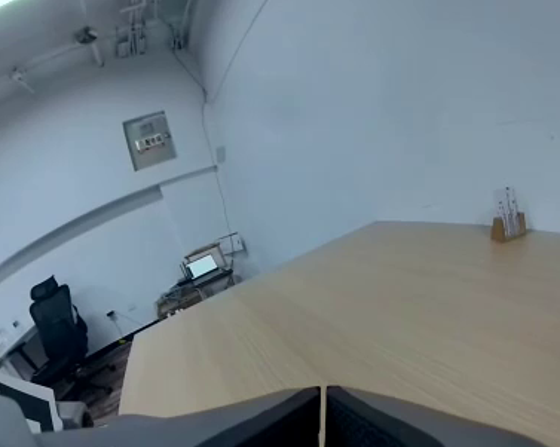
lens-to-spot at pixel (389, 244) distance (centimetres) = 59.1
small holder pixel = (505, 223)
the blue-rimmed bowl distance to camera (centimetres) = No blue-rimmed bowl in this image
